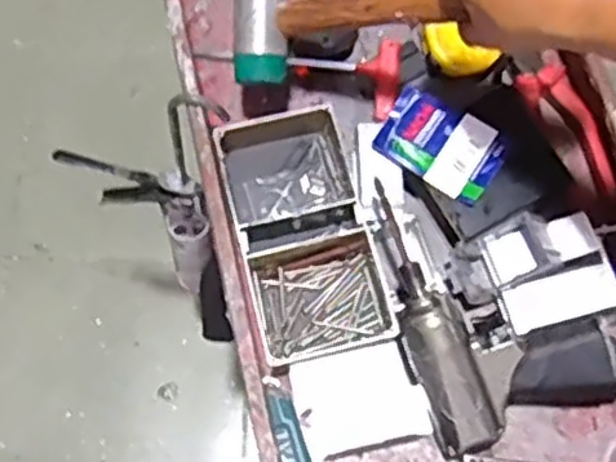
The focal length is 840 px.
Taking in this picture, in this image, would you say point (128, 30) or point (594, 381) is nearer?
point (594, 381)

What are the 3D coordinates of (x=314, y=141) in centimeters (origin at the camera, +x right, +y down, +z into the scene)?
(0.5, -7.8, 73.3)

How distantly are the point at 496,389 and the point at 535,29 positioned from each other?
0.901 feet

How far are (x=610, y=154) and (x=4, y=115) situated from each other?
103.4cm

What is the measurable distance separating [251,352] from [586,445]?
0.275 meters

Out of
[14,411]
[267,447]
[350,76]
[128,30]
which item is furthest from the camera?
[128,30]

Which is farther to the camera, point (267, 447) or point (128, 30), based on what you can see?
point (128, 30)

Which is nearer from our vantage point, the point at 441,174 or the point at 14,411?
the point at 441,174

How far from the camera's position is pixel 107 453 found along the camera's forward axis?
1.271 meters

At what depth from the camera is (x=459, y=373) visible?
62.2 centimetres

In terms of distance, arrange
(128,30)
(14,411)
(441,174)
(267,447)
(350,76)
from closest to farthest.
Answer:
(267,447) → (441,174) → (350,76) → (14,411) → (128,30)

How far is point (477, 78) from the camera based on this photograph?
30.30 inches

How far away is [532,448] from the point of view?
67.1 centimetres

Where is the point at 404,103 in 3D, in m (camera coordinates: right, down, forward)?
(0.080, -0.106, 0.699)

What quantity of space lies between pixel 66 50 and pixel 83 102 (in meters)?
0.106

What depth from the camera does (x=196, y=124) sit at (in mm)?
682

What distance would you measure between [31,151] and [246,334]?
890 millimetres

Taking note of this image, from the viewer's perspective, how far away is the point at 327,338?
0.677 m

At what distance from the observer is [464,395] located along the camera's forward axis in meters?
0.621

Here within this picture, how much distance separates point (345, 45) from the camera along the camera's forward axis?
758 mm

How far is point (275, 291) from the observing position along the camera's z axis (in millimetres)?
688

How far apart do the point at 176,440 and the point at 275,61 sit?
0.783 metres

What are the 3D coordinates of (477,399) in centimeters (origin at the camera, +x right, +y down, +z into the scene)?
(12.3, 12.3, 62.0)
